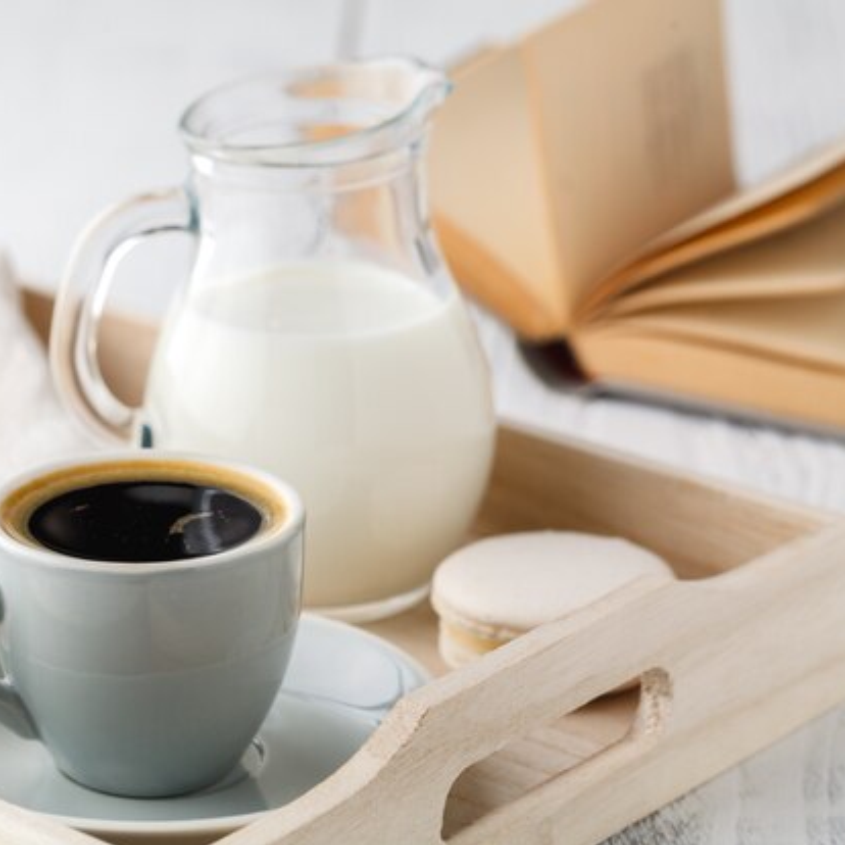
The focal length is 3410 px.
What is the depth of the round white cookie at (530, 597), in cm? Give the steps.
Edge pixels: (439, 655), (662, 559)
Real span ≈ 6.1 cm
Span in the image = √((662 − 439)² + (655 − 559)²) = 243 px
Distance = focal length × real span / span in the image = 3410 × 6.1 / 243 = 85.6 cm
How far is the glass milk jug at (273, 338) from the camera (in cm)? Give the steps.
Edge pixels: (353, 59), (353, 620)
Real span ≈ 14.6 cm
Span in the image = 620 − 59 = 561 px
Distance = focal length × real span / span in the image = 3410 × 14.6 / 561 = 88.7 cm
